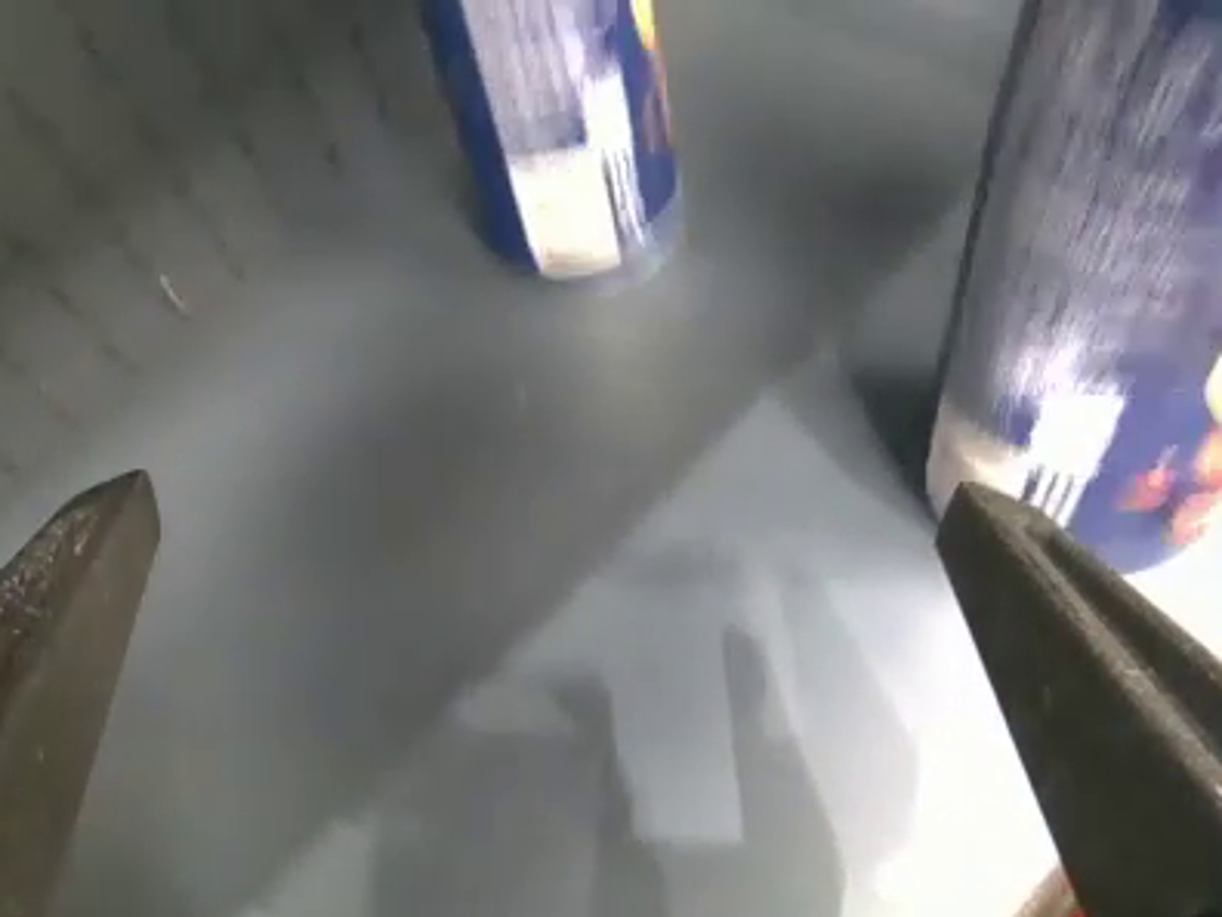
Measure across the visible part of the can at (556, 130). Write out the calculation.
True span ≈ 5.4 cm
Endpoints: (464, 148), (667, 109)
Apparent span = sqrt((667 - 464)^2 + (148 - 109)^2) = 207 px
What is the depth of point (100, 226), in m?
0.293
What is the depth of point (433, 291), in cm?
31.8
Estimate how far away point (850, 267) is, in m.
0.288
